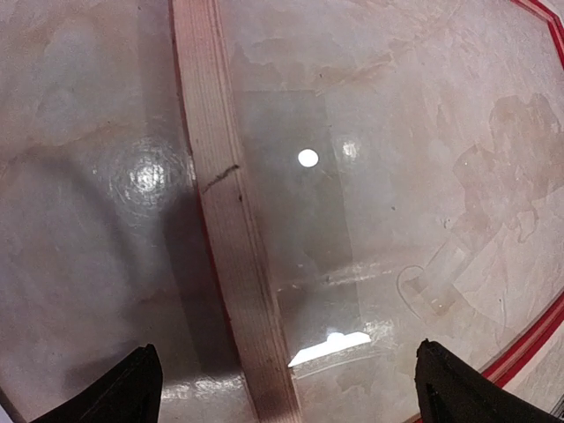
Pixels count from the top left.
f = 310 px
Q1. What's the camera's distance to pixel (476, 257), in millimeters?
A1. 158 mm

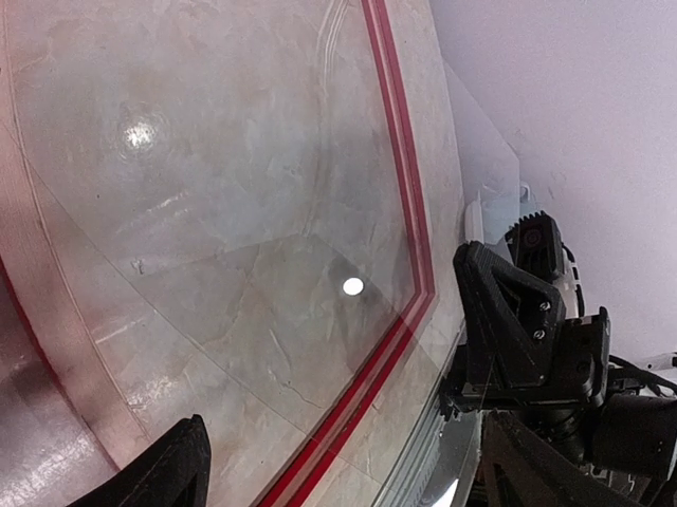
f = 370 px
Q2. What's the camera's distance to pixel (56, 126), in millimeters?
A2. 96 mm

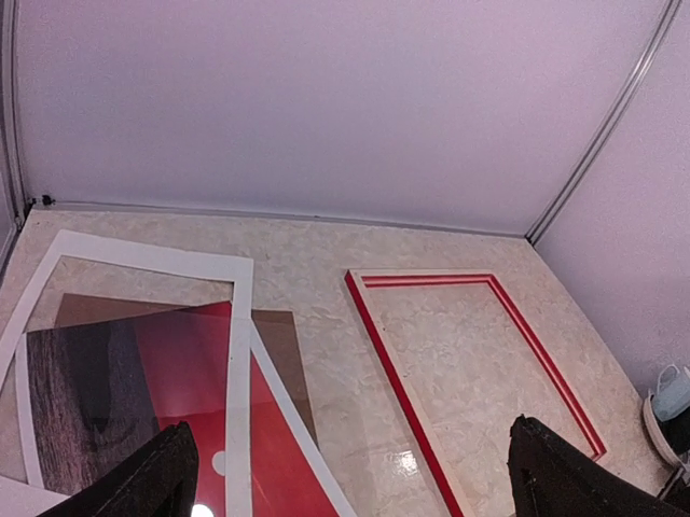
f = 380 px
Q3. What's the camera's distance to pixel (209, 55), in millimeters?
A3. 437 mm

